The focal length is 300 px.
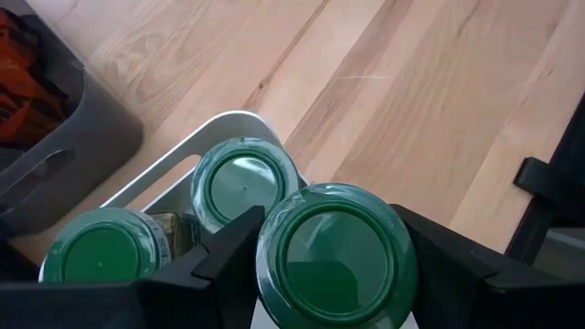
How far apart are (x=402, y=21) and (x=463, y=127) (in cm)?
10.9

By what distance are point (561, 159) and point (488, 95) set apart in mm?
77

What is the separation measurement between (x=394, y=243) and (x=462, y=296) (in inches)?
0.79

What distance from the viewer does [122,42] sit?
259 mm

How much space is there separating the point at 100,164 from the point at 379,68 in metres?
0.233

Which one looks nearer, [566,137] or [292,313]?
[292,313]

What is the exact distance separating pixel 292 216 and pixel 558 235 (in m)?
0.253

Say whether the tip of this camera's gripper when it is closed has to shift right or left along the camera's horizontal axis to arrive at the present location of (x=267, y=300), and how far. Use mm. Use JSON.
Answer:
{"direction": "left", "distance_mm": 17}

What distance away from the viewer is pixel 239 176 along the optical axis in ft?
0.381

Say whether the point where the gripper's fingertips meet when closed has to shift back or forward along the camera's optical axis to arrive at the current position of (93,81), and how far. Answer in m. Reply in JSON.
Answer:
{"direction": "forward", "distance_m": 0.066}

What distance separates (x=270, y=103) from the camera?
248 millimetres

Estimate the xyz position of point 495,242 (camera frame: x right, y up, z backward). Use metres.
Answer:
(0.154, -0.057, -0.224)

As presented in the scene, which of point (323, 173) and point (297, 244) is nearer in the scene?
point (297, 244)

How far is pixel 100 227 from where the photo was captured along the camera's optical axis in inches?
4.57

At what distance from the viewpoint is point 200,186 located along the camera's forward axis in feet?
0.375

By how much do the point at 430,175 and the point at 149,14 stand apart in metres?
0.281

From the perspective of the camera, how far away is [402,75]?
0.254 metres

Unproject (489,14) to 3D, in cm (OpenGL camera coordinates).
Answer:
(17.7, 14.0, -26.7)

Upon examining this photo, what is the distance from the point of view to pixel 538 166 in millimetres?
231

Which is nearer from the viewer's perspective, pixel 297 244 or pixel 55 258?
pixel 297 244

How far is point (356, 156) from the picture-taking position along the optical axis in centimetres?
23.8

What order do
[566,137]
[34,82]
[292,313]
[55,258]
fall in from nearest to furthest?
1. [292,313]
2. [55,258]
3. [34,82]
4. [566,137]

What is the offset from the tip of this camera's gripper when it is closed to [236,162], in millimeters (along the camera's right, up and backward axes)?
(-33, 21, -8)

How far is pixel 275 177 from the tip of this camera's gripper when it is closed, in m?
0.024

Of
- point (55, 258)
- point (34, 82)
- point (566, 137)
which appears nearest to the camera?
point (55, 258)

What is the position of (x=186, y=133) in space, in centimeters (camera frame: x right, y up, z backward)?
(-8.9, 2.8, -24.2)

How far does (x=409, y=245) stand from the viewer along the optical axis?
80 millimetres
